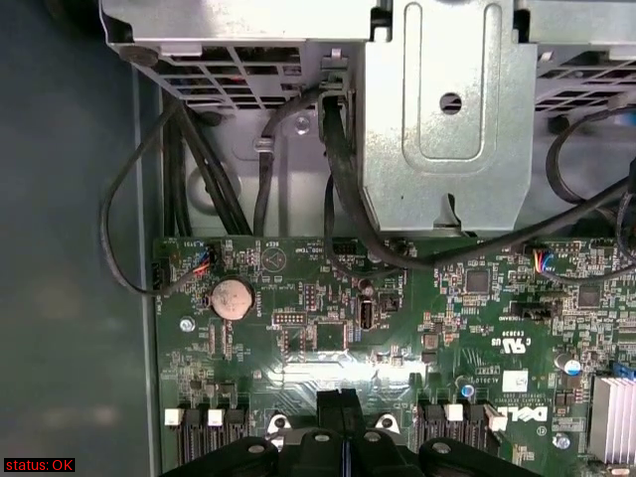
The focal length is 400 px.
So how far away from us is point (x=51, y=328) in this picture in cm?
12.6
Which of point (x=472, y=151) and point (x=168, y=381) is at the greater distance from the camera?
point (x=168, y=381)
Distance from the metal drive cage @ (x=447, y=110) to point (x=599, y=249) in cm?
14.3
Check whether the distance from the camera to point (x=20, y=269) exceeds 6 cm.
Yes.
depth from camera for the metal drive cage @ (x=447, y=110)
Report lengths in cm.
11.0
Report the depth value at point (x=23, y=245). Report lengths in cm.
11.4
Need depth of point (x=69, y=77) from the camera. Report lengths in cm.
13.3
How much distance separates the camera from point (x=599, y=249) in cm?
19.7
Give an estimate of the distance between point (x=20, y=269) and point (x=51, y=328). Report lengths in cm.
2.4
